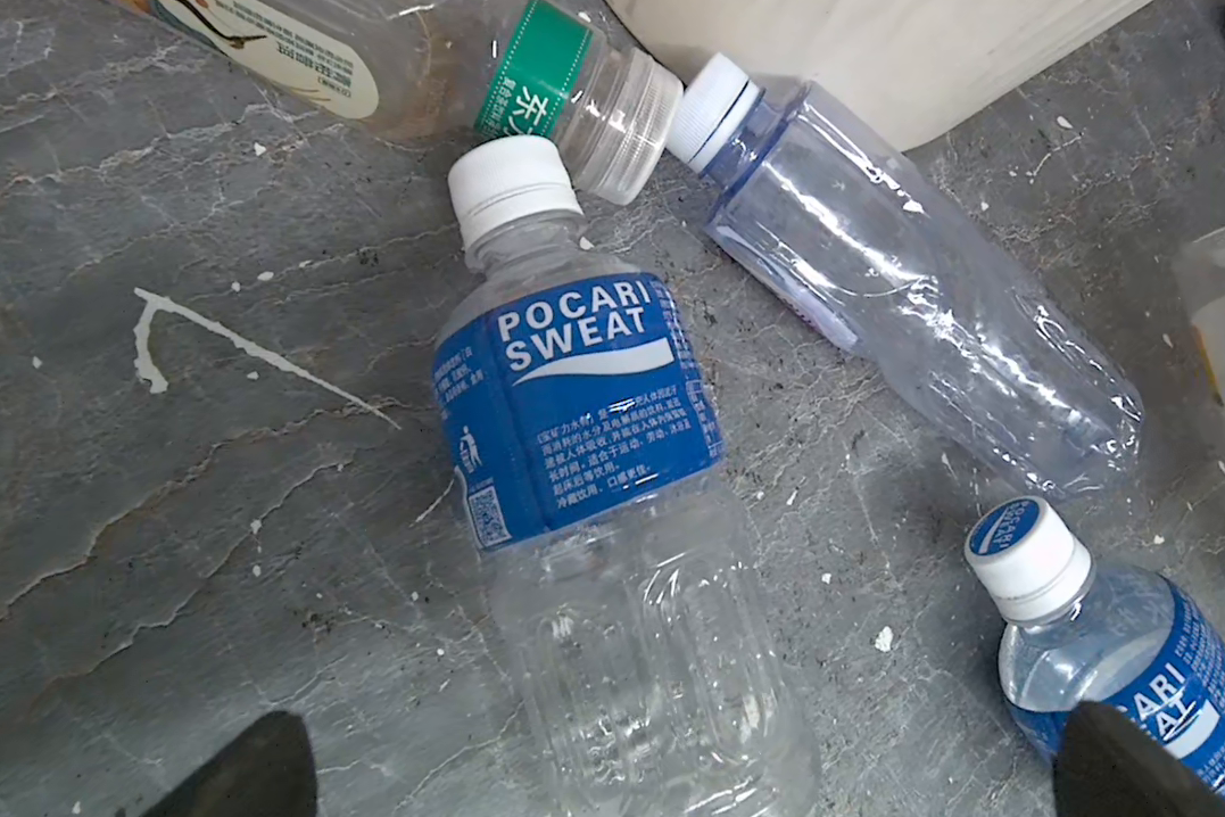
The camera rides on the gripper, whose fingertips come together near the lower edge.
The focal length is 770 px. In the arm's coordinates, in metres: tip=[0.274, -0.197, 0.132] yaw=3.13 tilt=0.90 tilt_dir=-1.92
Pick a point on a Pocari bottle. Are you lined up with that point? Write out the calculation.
Pocari bottle: pixel (610, 523)
Spot straight below the gripper: (501, 701)
Offset right in the image ≈ 0.010 m
Offset up in the image ≈ 0.035 m
Image right, in the arm's axes = (cos(yaw), sin(yaw)) = (cos(3.13), sin(3.13)) = (-1.000, 0.012)
Image up, in the arm's axes = (-sin(yaw), cos(yaw)) = (-0.012, -1.000)
Move = offset right · image right + offset up · image up = 0.010 · (-1.000, 0.012) + 0.035 · (-0.012, -1.000) = (-0.010, -0.035) m
Goal = tip + move = (0.274, -0.197) + (-0.010, -0.035) = (0.264, -0.232) m
Distance to move = √((-0.010)² + (-0.035)²) = 0.036 m
Lined up (within 0.02 m)? 0.036 ≥ 0.02, so no
